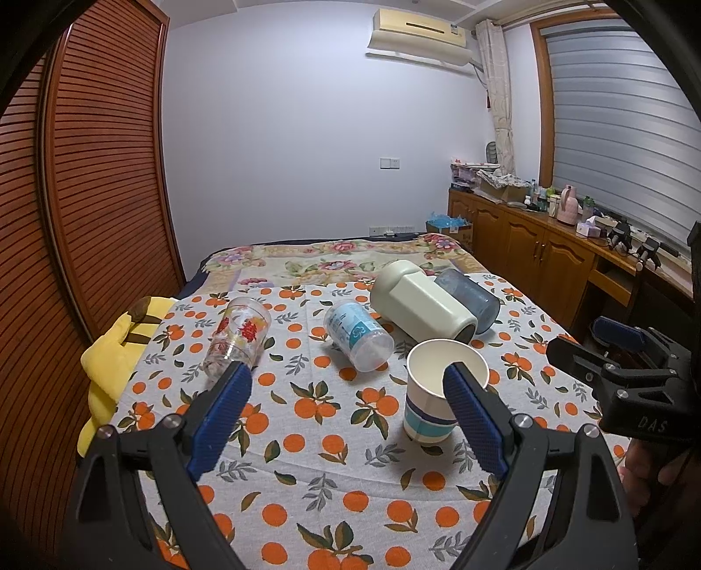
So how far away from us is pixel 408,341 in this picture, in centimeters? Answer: 35.7 cm
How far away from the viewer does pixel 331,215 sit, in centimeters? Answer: 219.3 cm
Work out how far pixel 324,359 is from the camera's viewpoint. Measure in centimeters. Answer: 32.8 cm
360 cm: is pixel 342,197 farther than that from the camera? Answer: no
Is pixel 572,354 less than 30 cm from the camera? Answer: yes
